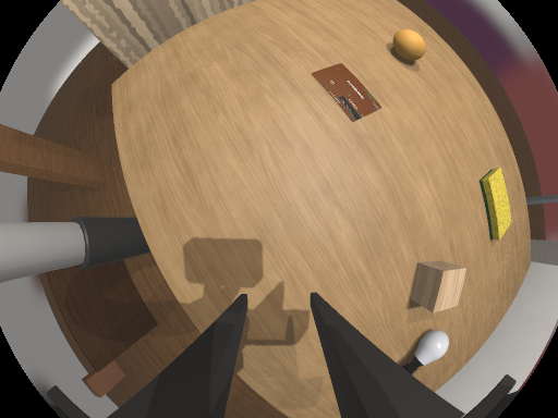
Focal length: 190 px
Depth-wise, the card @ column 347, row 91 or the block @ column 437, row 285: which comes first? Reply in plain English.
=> The block is closer.
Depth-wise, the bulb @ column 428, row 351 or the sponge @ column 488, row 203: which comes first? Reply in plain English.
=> The bulb is closer.
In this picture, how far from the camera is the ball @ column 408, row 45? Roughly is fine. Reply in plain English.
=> It's about 155 millimetres away.
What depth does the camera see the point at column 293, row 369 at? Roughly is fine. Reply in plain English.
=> Approximately 181 millimetres.
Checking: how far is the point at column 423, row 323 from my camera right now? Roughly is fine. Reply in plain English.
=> The point at column 423, row 323 sits about 177 millimetres away.
